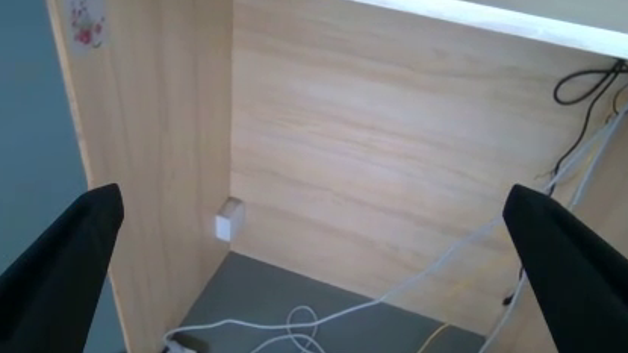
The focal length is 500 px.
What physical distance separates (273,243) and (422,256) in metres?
0.40

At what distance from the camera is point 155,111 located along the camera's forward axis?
826 millimetres

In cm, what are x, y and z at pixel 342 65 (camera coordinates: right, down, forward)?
(5.5, -21.3, 99.9)

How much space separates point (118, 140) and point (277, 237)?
2.132 feet

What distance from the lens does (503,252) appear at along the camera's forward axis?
115.1 cm

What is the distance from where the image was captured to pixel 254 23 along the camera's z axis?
0.99 metres

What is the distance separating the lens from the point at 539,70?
35.78 inches

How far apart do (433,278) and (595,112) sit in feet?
1.74

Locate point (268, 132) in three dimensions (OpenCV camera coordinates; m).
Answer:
(-0.102, -0.097, 1.134)

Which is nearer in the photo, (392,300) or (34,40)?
(392,300)

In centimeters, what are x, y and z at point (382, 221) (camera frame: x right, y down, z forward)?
(16.1, 10.9, 120.2)

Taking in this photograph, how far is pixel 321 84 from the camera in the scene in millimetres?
1032

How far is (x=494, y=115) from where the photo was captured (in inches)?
38.45

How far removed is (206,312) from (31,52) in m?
1.48

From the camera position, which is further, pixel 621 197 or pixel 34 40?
pixel 34 40

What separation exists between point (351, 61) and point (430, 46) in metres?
0.15

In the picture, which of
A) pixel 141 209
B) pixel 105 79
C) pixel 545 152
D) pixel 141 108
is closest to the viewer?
pixel 105 79

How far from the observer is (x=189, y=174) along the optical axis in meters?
1.02

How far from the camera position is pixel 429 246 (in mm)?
1204

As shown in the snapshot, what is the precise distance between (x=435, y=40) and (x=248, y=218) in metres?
0.65

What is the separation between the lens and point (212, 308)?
1.29 m

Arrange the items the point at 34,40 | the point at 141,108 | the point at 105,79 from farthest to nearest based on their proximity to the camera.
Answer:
the point at 34,40
the point at 141,108
the point at 105,79

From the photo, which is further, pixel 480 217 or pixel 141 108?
pixel 480 217
